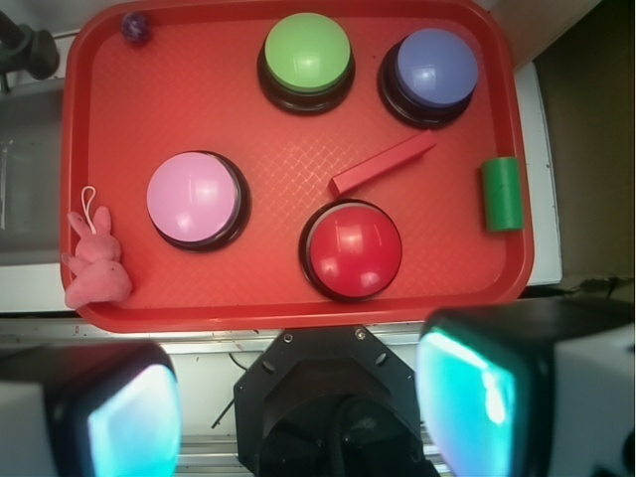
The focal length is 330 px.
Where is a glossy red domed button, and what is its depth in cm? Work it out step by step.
Location: (352, 248)
Opposite edges: (306, 274), (395, 227)
Size in pixels = sqrt((395 - 306)^2 + (274 - 227)^2) = 101 px
Physical size ≈ 8.2 cm
Distance from the camera = focal length * physical size / size in pixels = 330 * 8.2 / 101 = 26.8 cm
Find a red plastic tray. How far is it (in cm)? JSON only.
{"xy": [278, 110], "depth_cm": 29.5}
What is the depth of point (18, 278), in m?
0.285
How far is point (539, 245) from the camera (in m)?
0.301
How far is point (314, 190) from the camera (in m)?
0.292
